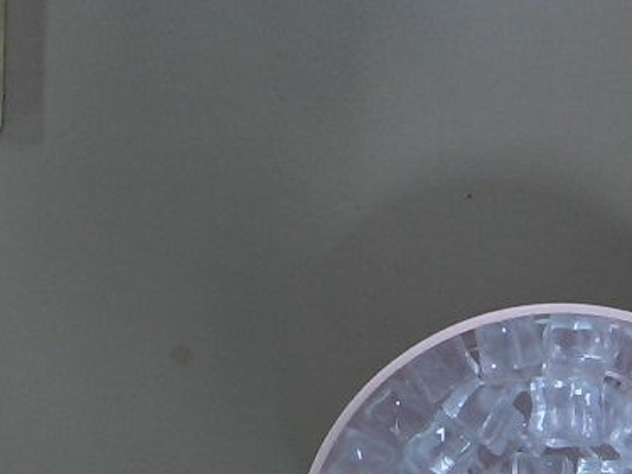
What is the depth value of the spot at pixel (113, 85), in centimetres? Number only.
38.8

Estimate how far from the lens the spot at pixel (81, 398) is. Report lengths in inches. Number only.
15.8

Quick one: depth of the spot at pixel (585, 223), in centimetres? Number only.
36.4

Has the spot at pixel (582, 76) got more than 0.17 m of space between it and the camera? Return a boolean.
True

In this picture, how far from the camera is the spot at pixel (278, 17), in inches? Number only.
14.8

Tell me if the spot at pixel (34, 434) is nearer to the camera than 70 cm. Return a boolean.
True

